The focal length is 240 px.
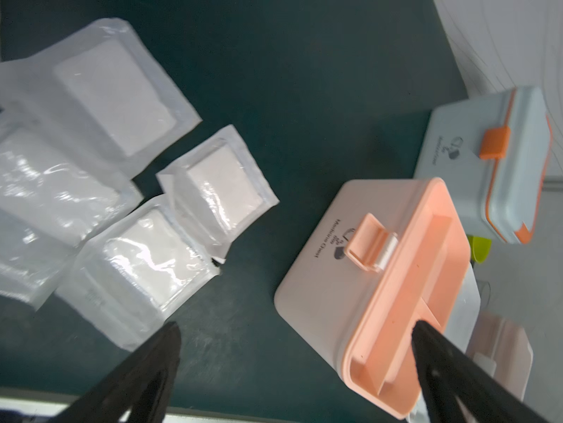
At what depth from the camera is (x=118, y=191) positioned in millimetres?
213

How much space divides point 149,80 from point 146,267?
6.23 inches

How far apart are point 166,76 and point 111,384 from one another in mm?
230

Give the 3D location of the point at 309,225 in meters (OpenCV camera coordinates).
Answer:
(0.039, 0.018, 0.322)

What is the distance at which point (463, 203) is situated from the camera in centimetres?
35.1

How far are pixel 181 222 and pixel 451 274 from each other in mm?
341

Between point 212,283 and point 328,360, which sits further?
point 212,283

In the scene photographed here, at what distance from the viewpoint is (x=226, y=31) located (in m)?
0.246

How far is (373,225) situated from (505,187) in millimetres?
244

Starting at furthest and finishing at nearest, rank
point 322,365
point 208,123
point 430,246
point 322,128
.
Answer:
1. point 322,365
2. point 322,128
3. point 430,246
4. point 208,123

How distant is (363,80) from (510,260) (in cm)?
67.1

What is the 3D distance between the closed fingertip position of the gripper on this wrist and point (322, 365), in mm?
312

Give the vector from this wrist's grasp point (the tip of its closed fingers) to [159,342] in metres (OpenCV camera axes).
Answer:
(-0.049, -0.005, -0.010)

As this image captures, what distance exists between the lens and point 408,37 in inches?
15.57

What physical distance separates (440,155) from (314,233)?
0.278 m

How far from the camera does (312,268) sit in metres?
0.280

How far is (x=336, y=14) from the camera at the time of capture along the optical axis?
314 millimetres

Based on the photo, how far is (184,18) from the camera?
226mm

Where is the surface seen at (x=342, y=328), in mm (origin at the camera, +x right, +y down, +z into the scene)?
(55, 98, 212)

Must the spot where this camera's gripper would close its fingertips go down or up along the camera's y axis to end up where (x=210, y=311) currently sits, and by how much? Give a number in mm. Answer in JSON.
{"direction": "down", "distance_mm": 52}

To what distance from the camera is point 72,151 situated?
19.5cm

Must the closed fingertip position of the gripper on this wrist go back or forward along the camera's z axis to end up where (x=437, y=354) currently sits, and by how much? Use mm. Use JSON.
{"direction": "back", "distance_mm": 19}

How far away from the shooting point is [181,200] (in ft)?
0.776

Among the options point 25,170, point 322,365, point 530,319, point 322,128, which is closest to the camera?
point 25,170

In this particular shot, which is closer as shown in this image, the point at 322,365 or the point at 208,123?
the point at 208,123

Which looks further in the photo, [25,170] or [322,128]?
[322,128]

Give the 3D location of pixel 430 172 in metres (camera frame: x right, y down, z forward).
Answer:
(0.268, -0.065, 0.407)
